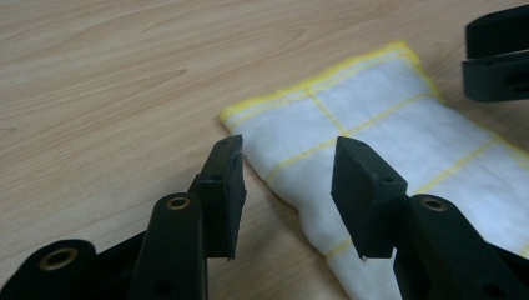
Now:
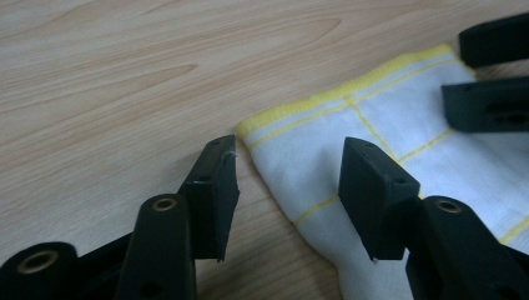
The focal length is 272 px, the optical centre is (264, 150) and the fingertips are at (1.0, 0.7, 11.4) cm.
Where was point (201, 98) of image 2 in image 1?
[191, 94]
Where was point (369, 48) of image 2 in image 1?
[328, 51]
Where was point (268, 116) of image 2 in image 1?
[242, 105]
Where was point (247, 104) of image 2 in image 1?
[227, 98]
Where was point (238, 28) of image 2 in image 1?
[219, 40]
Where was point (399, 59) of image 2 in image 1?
[351, 58]
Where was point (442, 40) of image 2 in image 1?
[389, 43]
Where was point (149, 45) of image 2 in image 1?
[147, 56]
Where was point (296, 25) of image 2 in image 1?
[266, 36]
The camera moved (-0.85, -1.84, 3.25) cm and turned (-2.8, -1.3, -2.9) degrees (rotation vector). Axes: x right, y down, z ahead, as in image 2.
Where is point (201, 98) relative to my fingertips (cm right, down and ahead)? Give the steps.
In image 1: (191, 94)
Lens distortion: small
With the camera's turn undone = (191, 94) rotated by (2.8, 1.3, 2.9) degrees = (200, 77)
Parallax in y = 77 - 98 = -21 px
Pixels from centre = 77 - 150 = -73 px
Depth = (focal length * move down - pixels from centre * move ahead) / parallax = (272 * (-1.84) - (-73) * 3.25) / (-21) = (-500.48 - (-237.25)) / (-21) = -263.23 / (-21) = 12.5 cm
Right of the camera = (x - centre x) * depth / focal length = (201 - 264) * 12.5 / 272 = -2.9 cm
Down from the camera = (y - centre y) * depth / focal length = (98 - 150) * 12.5 / 272 = -2.4 cm
From the fingertips = (right, down, depth) - fingertips = (-2.9, -2.4, 12.5) - (1.0, 0.7, 11.4) = (-3.9, -3.1, 1.1) cm
Is that point where the fingertips would close? no
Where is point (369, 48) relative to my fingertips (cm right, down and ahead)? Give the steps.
In image 1: (328, 51)
Lens distortion: small
With the camera's turn undone = (328, 51) rotated by (2.8, 1.3, 2.9) degrees = (341, 39)
Parallax in x = 341 - 369 = -28 px
Pixels from centre = 341 - 264 = 77 px
Depth = (focal length * move right - pixels from centre * move ahead) / parallax = (272 * (-0.85) - 77 * 3.25) / (-28) = (-231.2 - 250.25) / (-28) = -481.45 / (-28) = 17.2 cm
Right of the camera = (x - centre x) * depth / focal length = (369 - 264) * 17.2 / 272 = 6.6 cm
Down from the camera = (y - centre y) * depth / focal length = (48 - 150) * 17.2 / 272 = -6.4 cm
From the fingertips = (right, down, depth) - fingertips = (6.6, -6.4, 17.2) - (1.0, 0.7, 11.4) = (5.6, -7.1, 5.8) cm
Is that point where the fingertips would close? no
